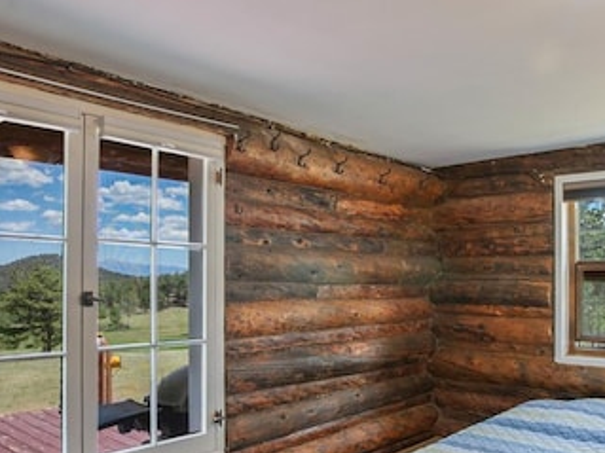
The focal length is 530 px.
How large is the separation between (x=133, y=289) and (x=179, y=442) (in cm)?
72

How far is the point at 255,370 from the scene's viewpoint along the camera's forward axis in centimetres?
278

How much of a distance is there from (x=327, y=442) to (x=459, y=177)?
2110 millimetres

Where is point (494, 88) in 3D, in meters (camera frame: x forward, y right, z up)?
(2.38, 0.88, 0.62)

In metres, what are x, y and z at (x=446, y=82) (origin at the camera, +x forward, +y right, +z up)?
(2.34, 0.64, 0.62)

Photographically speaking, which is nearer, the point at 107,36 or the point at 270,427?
the point at 107,36

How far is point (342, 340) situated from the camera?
10.8 feet

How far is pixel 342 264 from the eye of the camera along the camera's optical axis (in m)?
3.32

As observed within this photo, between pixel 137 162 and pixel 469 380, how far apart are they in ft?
8.69

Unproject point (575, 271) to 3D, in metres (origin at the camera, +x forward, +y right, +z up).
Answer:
(3.33, 1.84, -0.30)

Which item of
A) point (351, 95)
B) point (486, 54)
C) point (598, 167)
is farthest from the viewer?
point (598, 167)

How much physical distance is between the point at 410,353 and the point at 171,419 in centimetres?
187

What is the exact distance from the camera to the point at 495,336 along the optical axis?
3.56 m

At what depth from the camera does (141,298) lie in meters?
2.44

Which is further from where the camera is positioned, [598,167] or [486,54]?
[598,167]

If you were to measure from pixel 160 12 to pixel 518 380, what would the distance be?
9.81 feet

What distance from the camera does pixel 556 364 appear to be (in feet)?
10.6

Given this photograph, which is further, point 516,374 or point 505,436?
point 516,374

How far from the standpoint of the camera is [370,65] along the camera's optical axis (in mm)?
2203

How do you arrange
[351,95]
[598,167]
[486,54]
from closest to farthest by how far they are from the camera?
[486,54]
[351,95]
[598,167]

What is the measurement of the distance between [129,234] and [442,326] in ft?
7.91

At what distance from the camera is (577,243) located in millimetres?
3356

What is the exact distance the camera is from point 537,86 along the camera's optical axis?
233cm
